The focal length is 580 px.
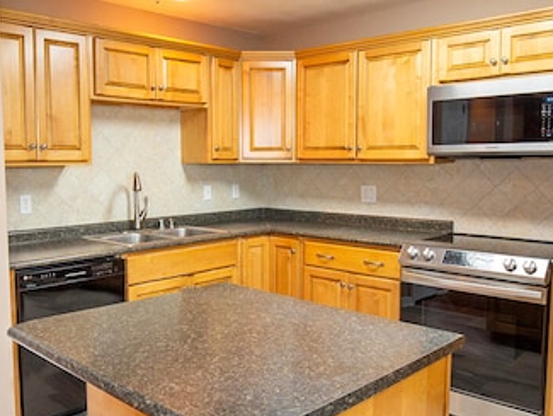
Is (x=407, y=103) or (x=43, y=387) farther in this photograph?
(x=407, y=103)

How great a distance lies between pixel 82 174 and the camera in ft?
12.4

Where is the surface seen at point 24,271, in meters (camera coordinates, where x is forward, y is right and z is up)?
(2.86, -1.24, -0.32)

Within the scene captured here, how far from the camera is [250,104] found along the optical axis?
4304 mm

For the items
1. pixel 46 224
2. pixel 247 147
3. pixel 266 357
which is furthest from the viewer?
pixel 247 147

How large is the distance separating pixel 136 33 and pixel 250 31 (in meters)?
1.31

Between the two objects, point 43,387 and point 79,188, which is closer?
point 43,387

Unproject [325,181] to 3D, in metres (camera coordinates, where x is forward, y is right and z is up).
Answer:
(4.59, 0.39, 0.21)

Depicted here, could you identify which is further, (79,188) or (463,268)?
(79,188)

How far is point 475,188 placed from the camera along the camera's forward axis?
3717mm

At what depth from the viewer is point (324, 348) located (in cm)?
154

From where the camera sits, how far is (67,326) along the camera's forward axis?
1709 millimetres

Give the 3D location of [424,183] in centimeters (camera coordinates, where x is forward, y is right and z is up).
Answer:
(398, 102, 17)

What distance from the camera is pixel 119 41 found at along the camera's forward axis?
3599 mm

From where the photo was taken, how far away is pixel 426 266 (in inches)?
129

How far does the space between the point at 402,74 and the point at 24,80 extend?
222 cm

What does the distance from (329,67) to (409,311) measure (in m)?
1.77

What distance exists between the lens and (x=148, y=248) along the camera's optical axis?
3412 mm

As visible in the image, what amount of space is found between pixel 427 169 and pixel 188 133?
176 centimetres

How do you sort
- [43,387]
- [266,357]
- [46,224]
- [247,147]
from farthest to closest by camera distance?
[247,147] → [46,224] → [43,387] → [266,357]

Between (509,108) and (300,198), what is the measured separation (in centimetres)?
201

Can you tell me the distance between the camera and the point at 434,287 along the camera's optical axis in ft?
10.6

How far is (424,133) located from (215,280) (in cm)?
163
